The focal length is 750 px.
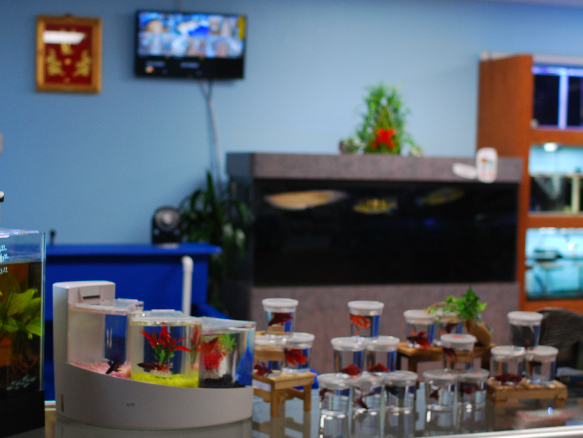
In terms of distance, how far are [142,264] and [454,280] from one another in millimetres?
2101

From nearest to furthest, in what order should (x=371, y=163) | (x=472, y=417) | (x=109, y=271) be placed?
(x=472, y=417) → (x=109, y=271) → (x=371, y=163)

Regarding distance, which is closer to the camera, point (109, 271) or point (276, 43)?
point (109, 271)

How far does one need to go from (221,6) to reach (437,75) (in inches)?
64.3

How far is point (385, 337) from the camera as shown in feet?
5.26

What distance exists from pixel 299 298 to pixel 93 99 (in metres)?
1.83

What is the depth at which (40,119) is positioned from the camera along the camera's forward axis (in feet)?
15.2

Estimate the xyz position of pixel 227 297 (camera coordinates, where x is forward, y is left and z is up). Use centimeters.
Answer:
(479, 42, -51)

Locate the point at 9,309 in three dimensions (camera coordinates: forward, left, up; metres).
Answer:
(1.20, 0.46, -0.15)

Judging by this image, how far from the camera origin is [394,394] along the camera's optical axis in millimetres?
1504

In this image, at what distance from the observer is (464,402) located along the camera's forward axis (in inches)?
61.6

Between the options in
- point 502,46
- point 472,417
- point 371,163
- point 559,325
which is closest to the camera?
point 472,417

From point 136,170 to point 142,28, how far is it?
903 mm

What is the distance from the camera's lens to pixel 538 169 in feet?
17.4

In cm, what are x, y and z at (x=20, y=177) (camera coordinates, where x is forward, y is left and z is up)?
(461, 170, 26)

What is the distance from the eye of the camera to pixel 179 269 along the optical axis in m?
3.89

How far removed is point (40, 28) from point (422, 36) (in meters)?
2.61

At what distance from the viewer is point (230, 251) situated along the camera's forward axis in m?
4.58

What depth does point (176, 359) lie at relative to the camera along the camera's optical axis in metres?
1.35

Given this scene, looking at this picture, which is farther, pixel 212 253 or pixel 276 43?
pixel 276 43

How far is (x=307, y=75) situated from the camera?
5.15 meters

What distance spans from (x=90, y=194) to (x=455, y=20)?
2.85 meters

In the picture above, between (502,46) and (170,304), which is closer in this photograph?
(170,304)
